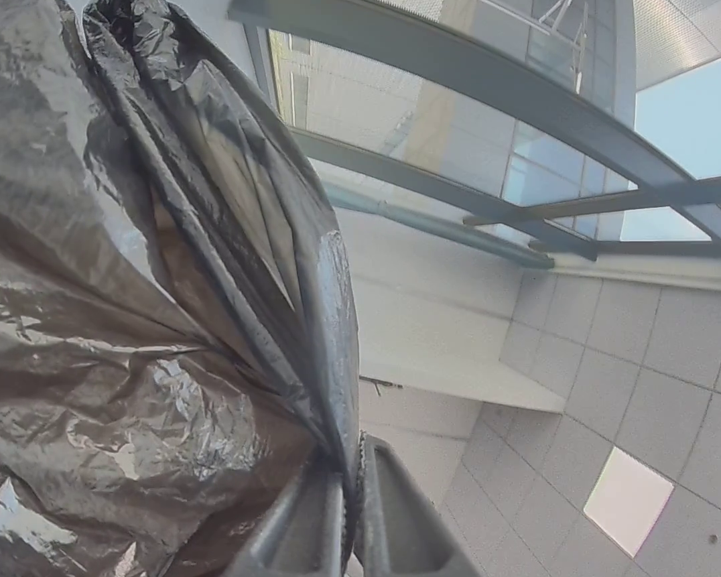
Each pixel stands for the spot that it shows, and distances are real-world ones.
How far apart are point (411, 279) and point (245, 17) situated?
256.6 centimetres

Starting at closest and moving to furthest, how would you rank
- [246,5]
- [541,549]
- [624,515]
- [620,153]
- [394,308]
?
[246,5] → [620,153] → [624,515] → [541,549] → [394,308]

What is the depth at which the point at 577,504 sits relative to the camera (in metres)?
1.974

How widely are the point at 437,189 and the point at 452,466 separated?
2822mm

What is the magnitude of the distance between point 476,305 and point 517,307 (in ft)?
1.471

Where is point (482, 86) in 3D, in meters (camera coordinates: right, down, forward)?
(0.379, -0.607, 0.928)

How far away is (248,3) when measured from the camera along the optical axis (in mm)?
792

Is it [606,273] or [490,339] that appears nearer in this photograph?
[606,273]

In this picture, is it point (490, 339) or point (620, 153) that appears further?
point (490, 339)

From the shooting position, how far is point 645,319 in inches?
76.58

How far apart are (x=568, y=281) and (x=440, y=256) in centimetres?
115.6

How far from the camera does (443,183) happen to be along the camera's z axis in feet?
7.162

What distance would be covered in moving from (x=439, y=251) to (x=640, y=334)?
5.865ft

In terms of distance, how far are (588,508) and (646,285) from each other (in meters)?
1.537

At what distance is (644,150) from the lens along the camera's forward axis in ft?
3.496

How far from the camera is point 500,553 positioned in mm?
2406

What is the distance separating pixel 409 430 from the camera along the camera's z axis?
10.854 ft

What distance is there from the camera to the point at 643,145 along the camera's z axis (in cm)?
105.8

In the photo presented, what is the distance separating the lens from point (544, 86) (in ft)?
3.167

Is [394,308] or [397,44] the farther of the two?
[394,308]

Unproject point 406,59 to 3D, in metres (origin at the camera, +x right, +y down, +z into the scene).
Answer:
(0.141, -0.666, 0.891)

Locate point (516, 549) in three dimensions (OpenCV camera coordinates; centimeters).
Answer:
(124.3, 208.1, 228.2)

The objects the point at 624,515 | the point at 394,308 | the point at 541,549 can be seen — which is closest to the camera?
the point at 624,515
